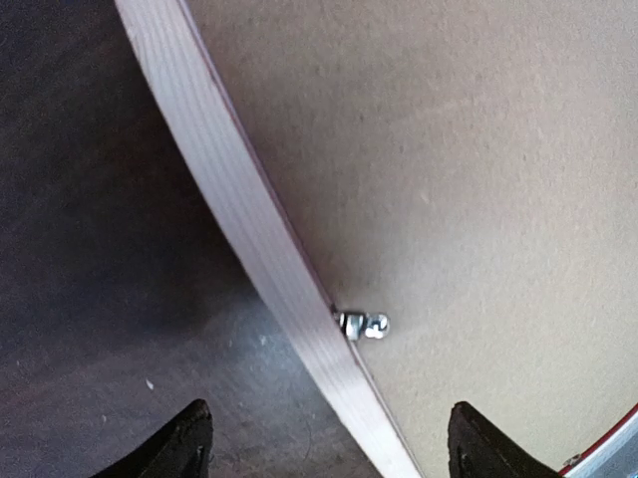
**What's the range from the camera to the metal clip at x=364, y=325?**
11.3 cm.

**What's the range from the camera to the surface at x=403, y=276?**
11.0 cm.

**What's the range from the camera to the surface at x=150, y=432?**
12.5 cm.

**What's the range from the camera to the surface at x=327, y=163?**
9.4 cm.

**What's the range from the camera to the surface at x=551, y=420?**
16.8 cm.

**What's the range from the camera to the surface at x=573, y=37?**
9.4 cm.

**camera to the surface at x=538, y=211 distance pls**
11.2 cm.

